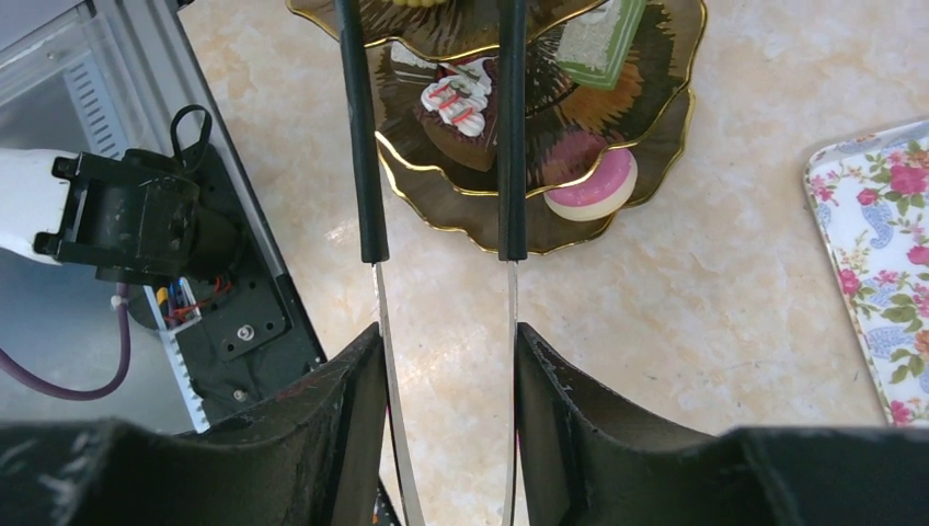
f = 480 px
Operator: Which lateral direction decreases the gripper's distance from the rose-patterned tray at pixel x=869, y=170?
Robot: Right.
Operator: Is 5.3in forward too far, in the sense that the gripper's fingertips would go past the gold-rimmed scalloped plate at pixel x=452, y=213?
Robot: Nope.
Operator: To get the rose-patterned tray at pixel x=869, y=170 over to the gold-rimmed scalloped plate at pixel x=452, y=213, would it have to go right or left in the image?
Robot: Left.
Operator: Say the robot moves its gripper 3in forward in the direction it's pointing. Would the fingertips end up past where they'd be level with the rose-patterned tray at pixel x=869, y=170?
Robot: Nope.
